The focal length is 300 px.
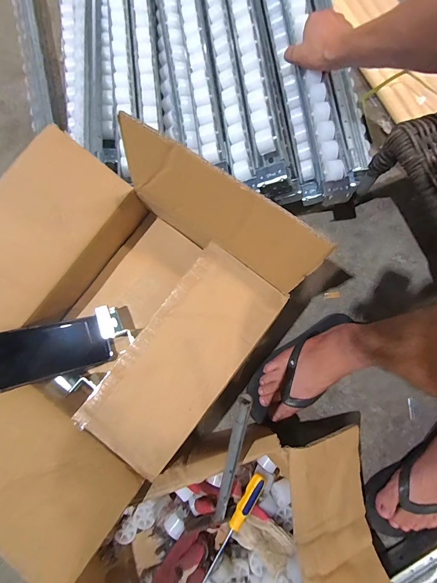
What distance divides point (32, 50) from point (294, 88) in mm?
580

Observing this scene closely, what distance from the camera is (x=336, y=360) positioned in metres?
0.501

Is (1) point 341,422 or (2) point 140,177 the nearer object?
(2) point 140,177

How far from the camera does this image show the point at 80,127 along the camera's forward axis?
1.867 ft

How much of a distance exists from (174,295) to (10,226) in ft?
0.786

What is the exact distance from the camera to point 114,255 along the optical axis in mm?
522

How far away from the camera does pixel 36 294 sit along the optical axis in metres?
0.426

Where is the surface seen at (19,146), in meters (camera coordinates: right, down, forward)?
(-0.427, -0.311, 0.647)

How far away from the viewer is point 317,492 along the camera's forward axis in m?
0.436

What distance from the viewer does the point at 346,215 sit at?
2.028 feet

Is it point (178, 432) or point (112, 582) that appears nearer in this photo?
point (178, 432)

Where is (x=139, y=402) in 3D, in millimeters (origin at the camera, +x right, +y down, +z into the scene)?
(-110, 154, 419)

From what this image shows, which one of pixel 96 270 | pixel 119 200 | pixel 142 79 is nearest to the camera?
pixel 119 200

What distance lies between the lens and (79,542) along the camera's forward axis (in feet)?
1.111

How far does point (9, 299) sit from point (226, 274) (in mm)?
300

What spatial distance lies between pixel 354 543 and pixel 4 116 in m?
1.053

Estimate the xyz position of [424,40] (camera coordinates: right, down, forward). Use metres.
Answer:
(0.211, -0.257, 0.309)

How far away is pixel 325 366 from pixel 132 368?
309 mm

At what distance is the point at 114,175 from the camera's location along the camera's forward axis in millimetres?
435

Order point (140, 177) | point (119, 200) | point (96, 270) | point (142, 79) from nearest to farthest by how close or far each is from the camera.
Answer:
point (140, 177) → point (119, 200) → point (96, 270) → point (142, 79)

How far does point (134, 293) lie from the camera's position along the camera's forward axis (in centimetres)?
51.6

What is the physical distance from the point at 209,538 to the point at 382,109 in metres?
0.913
